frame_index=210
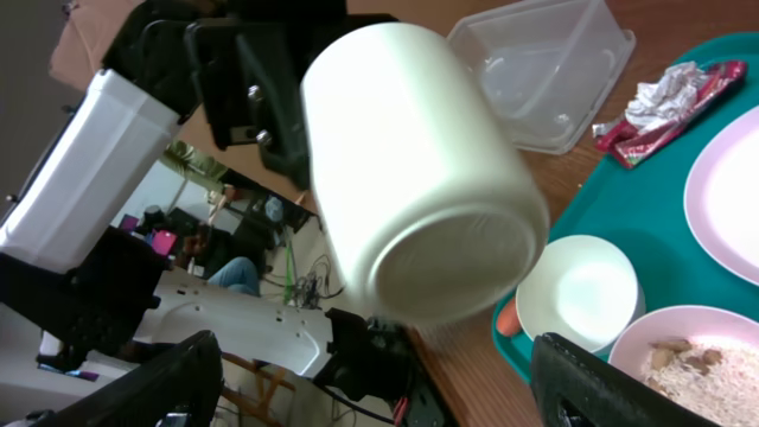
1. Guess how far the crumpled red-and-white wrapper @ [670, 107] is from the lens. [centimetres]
about 38.8 cm
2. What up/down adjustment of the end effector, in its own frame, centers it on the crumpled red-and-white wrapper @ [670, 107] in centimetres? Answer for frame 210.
up 0.7 cm
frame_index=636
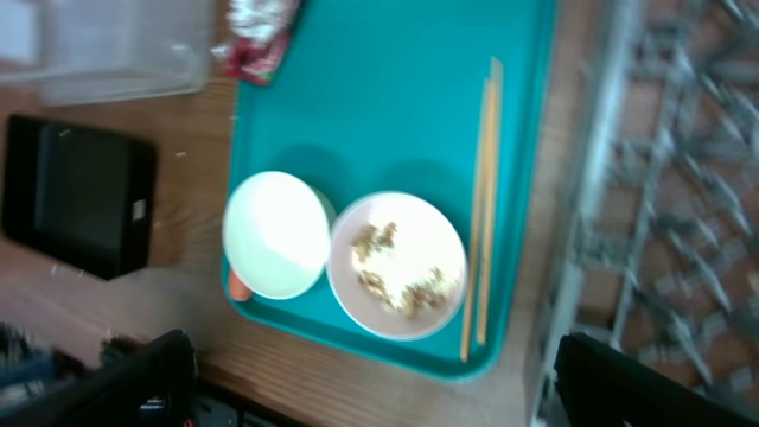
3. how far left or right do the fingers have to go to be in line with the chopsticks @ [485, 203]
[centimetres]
right 9.1 cm
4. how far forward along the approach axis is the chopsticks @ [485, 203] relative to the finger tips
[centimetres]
about 22.9 cm
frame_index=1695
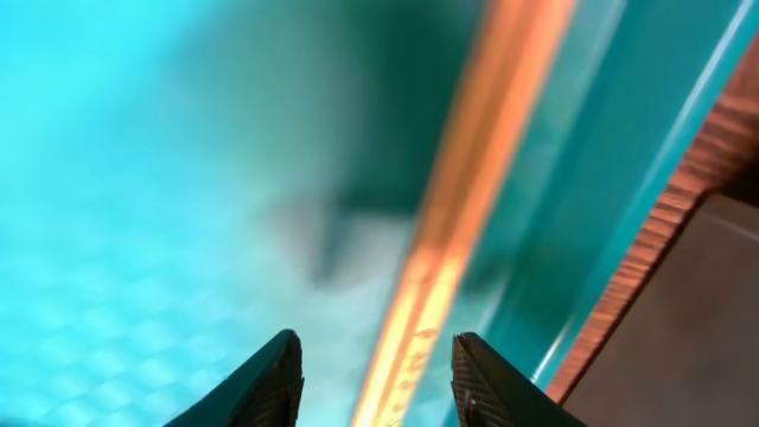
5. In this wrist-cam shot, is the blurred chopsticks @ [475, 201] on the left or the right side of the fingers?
right
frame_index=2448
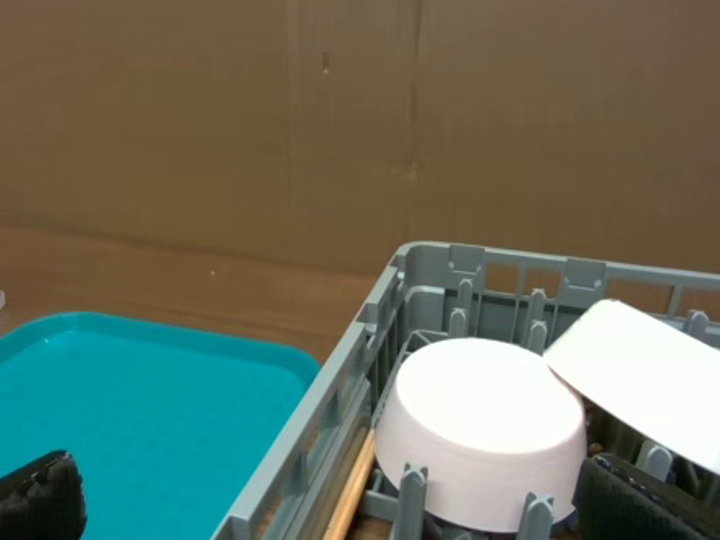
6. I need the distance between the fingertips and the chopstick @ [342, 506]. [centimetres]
about 20.7 cm
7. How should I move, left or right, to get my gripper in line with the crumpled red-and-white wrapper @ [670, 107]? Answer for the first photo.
right
